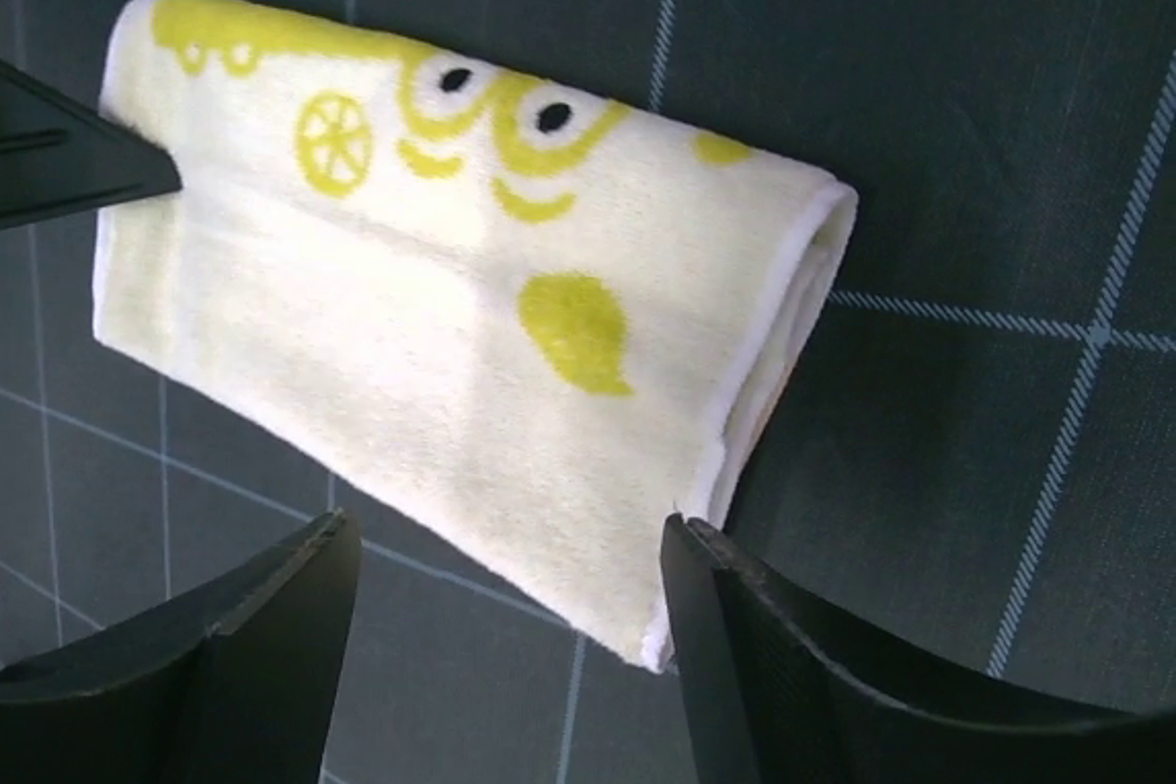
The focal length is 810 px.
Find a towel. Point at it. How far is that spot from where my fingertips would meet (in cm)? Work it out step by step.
Where the fingertips would meet: at (507, 537), depth ≈ 14.9 cm
Towel: at (516, 298), depth ≈ 21.1 cm
Forward = object depth - fingertip depth = 21.1 - 14.9 = 6.2 cm
Right of the fingertips ≈ 0.1 cm
Down from the fingertips ≈ -5.5 cm
Total distance = √(forward² + right² + down²) = √(6.2² + 0.1² + (-5.5)²) = 8.3 cm
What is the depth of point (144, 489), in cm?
36.6
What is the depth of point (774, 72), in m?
0.184
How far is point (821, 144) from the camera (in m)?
0.181
